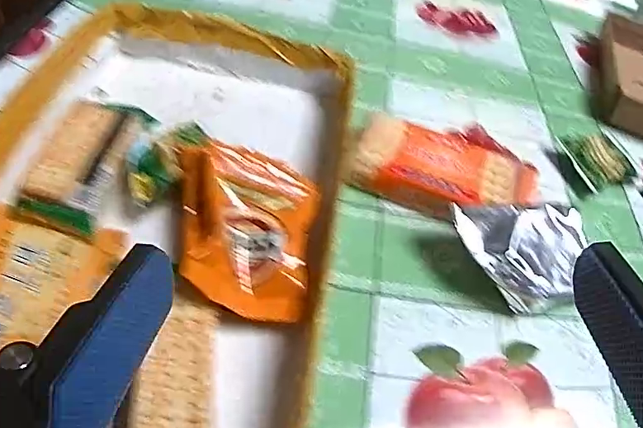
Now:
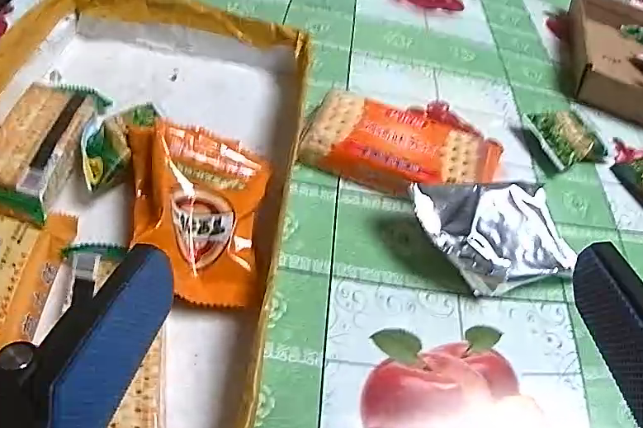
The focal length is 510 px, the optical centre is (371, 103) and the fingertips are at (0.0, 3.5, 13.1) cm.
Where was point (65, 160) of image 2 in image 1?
[112, 176]
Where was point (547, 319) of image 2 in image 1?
[581, 336]
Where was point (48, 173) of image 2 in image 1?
[96, 188]
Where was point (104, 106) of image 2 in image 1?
[148, 124]
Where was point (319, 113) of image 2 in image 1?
[363, 136]
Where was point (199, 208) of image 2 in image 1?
[250, 226]
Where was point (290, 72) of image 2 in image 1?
[333, 94]
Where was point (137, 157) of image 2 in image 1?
[189, 175]
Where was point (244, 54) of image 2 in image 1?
[287, 76]
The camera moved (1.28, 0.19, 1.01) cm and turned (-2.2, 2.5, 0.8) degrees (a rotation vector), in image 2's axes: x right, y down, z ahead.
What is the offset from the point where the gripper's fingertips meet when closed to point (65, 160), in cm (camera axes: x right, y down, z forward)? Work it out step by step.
Match in image 1: (112, 176)
Lens distortion: too large to triangulate
Depth by eye ≈ 23.3 cm
Right of the camera ≈ -16.1 cm
Down from the camera ≈ 3.0 cm
Offset = (right, down, depth) - fingertips = (-16.1, 3.0, 23.3) - (0.0, 3.5, 13.1) = (-16.1, -0.5, 10.2) cm
Between the fingers? no
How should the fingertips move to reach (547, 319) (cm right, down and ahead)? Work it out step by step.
Match in image 1: (581, 336)
Lens distortion: too large to triangulate
Depth by eye ≈ 25.1 cm
Right of the camera ≈ 9.7 cm
Down from the camera ≈ 11.9 cm
Offset = (right, down, depth) - fingertips = (9.7, 11.9, 25.1) - (0.0, 3.5, 13.1) = (9.7, 8.4, 12.0) cm
Between the fingers? no
